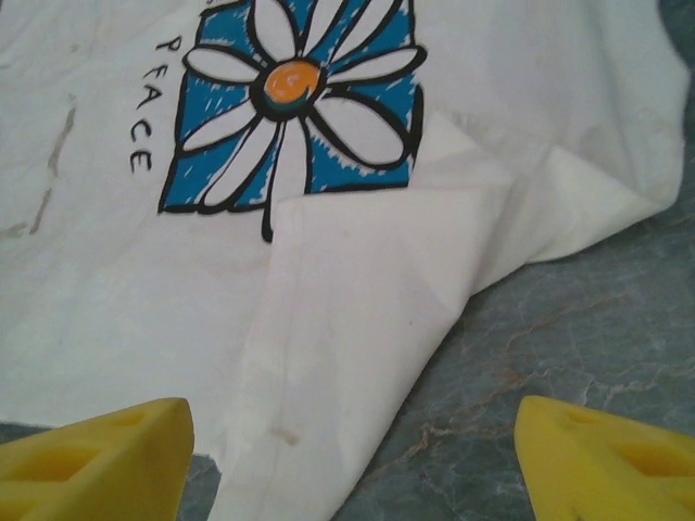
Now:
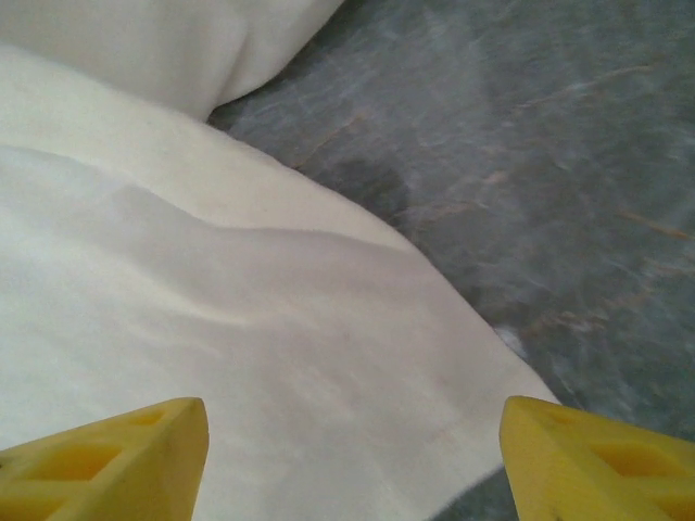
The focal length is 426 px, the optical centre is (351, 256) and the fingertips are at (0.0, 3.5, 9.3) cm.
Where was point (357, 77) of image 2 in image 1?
[631, 272]
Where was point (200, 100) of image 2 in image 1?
[524, 255]
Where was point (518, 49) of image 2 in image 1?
out of view
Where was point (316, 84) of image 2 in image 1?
[602, 267]
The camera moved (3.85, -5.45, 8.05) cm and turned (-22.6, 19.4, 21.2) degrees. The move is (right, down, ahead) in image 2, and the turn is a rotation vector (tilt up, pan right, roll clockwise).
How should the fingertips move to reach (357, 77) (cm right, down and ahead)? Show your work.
In image 1: (631, 272)
Lens distortion: small
With the camera's turn undone = (631, 272) rotated by (22.6, -19.4, -21.2) degrees = (433, 34)
Disparity in x = 433 - 357 = 76 px
Pixels from centre = 433 - 351 = 82 px
Depth = (focal length * move right - pixels from centre * move ahead) / disparity = (426 * 3.85 - 82 * 8.05) / 76 = (1640.1 - 660.1) / 76 = 980 / 76 = 12.9 cm
Right of the camera = (x - centre x) * depth / focal length = (357 - 351) * 12.9 / 426 = 0.2 cm
Down from the camera = (y - centre y) * depth / focal length = (77 - 256) * 12.9 / 426 = -5.4 cm
Offset = (right, down, depth) - fingertips = (0.2, -5.4, 12.9) - (0.0, 3.5, 9.3) = (0.2, -8.9, 3.6) cm
Is that point where the fingertips would close? no
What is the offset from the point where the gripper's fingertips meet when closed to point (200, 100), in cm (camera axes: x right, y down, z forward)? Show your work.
In image 1: (524, 255)
Lens distortion: small
With the camera's turn undone = (524, 255) rotated by (22.6, -19.4, -21.2) degrees = (338, 46)
Disparity in x = 338 - 200 = 138 px
Pixels from centre = 338 - 351 = -13 px
Depth = (focal length * move right - pixels from centre * move ahead) / disparity = (426 * 3.85 - (-13) * 8.05) / 138 = (1640.1 - (-104.65)) / 138 = 1744.75 / 138 = 12.6 cm
Right of the camera = (x - centre x) * depth / focal length = (200 - 351) * 12.6 / 426 = -4.5 cm
Down from the camera = (y - centre y) * depth / focal length = (100 - 256) * 12.6 / 426 = -4.6 cm
Offset = (right, down, depth) - fingertips = (-4.5, -4.6, 12.6) - (0.0, 3.5, 9.3) = (-4.5, -8.1, 3.3) cm
Is that point where the fingertips would close? no
